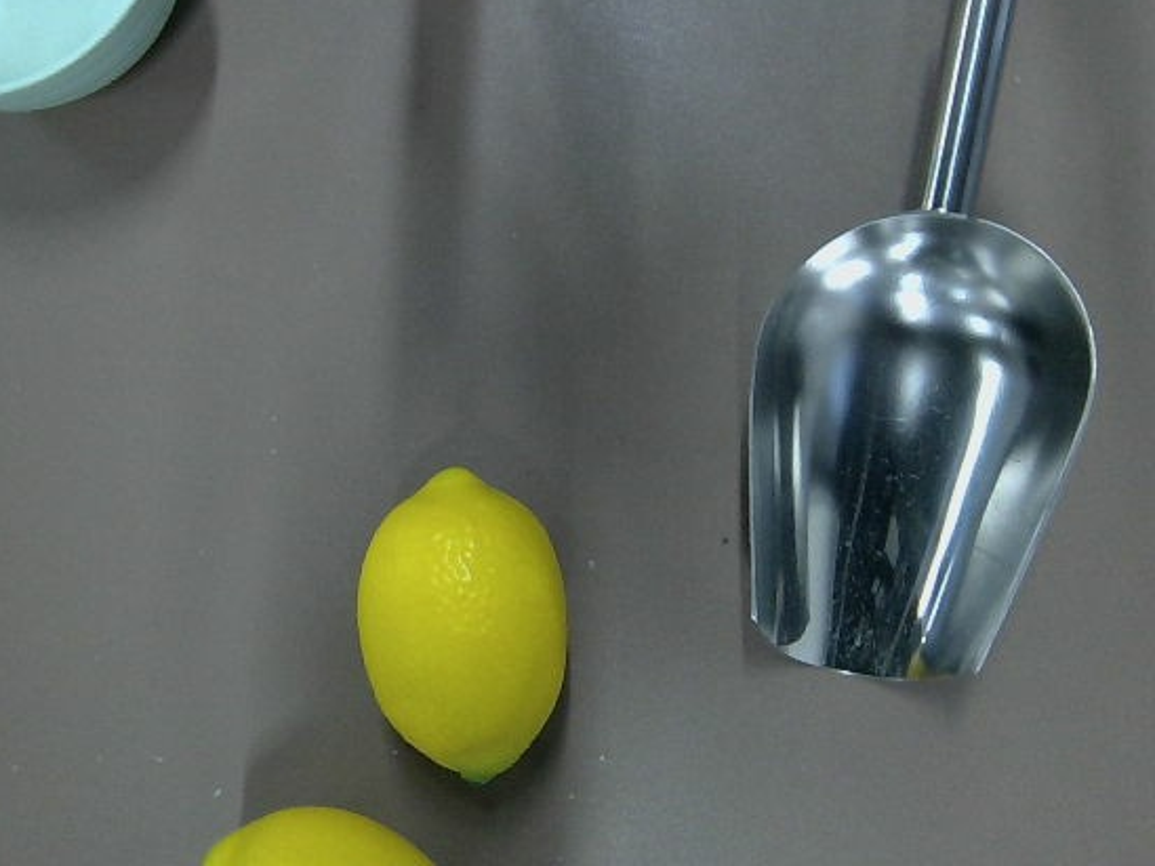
the smooth yellow lemon width: 7 cm
est. distance the smooth yellow lemon at (x=463, y=625) to the polished metal scoop at (x=914, y=448): 15 cm
measured depth of the polished metal scoop: 30 cm
